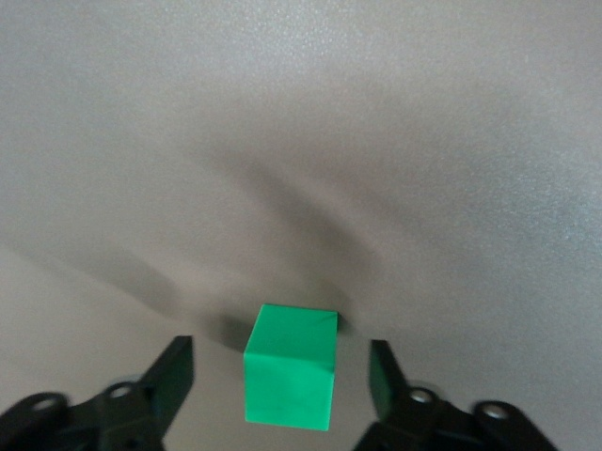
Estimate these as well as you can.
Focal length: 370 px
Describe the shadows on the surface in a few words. Soft, blurry-edged shadows
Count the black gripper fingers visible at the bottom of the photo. There are two black gripper fingers.
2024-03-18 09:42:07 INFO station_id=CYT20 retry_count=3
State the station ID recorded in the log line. The station ID is CYT20.
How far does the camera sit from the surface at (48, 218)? 6.0 inches
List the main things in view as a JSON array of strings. ["green cube", "black gripper fingers", "grey surface"]
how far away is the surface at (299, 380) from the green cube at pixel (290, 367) 0.2 inches
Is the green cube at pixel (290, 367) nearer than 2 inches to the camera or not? No
